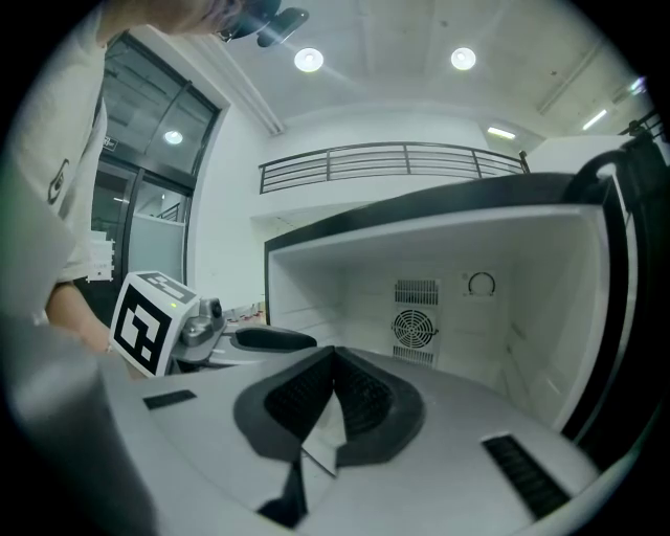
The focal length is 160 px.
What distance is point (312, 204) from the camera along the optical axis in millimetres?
2701

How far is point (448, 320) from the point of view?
0.820ft

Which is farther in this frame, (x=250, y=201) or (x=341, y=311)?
(x=250, y=201)

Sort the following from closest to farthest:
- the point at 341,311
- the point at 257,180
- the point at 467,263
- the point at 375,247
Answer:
the point at 375,247 → the point at 467,263 → the point at 341,311 → the point at 257,180

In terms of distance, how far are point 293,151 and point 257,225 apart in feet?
6.223

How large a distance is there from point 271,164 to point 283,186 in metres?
0.736

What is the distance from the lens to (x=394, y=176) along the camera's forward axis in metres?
2.431

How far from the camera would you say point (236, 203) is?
100.55 inches

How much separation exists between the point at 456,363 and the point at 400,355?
0.121m

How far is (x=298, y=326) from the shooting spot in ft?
0.995

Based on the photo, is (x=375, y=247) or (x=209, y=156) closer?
(x=375, y=247)

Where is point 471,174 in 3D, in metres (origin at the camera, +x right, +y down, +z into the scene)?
(2.666, -1.896, 2.294)

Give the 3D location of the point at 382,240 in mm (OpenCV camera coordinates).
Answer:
(40, -26, 138)

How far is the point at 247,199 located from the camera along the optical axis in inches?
111.92

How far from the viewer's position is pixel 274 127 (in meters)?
3.002

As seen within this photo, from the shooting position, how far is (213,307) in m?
0.138

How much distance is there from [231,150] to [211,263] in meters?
2.177

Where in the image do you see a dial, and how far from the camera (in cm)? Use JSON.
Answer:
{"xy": [481, 284], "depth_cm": 21.4}
